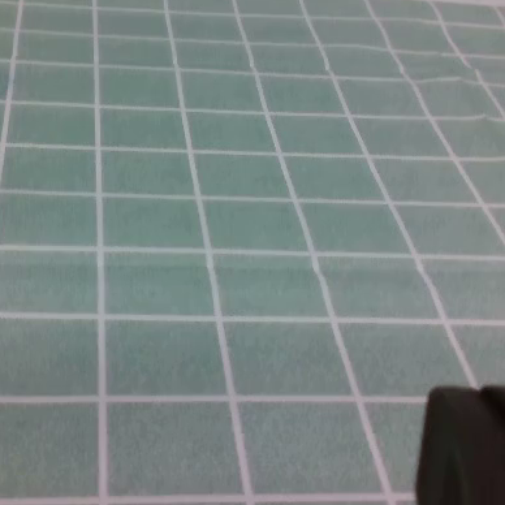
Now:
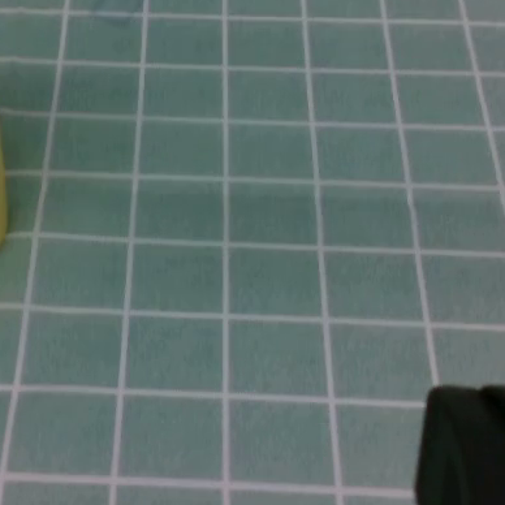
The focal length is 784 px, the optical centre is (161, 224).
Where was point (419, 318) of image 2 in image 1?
[347, 392]
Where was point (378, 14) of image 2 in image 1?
[258, 108]
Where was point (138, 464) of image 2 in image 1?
out of view
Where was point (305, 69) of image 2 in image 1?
[186, 150]
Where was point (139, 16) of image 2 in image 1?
[2, 102]
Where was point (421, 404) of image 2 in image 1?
[365, 495]
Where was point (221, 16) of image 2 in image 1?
[94, 105]
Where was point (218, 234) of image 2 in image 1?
[91, 307]
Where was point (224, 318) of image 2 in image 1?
[100, 401]
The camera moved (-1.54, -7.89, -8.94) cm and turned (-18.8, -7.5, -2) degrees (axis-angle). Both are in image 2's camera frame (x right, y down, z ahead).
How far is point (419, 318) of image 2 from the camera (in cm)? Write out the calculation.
Match in image 1: (347, 392)
Lens distortion: small
Without the rotation = (347, 392) rotated by (18.8, 7.5, 2) degrees = (454, 141)
Disparity in y = 141 - 318 = -177 px
Pixels from centre = 141 - 224 = -83 px
Depth = (focal length * move down - pixels from centre * move ahead) / disparity = (784 * (-7.89) - (-83) * (-8.94)) / (-177) = (-6185.76 - 742.02) / (-177) = -6927.78 / (-177) = 39.1 cm
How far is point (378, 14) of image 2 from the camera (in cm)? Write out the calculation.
Match in image 1: (258, 108)
Lens distortion: small
Without the rotation = (258, 108) rotated by (18.8, 7.5, 2) degrees = (392, -181)
Disparity in y = -181 - 14 = -195 px
Pixels from centre = -181 - 224 = -405 px
Depth = (focal length * move down - pixels from centre * move ahead) / disparity = (784 * (-7.89) - (-405) * (-8.94)) / (-195) = (-6185.76 - 3620.7) / (-195) = -9806.46 / (-195) = 50.3 cm
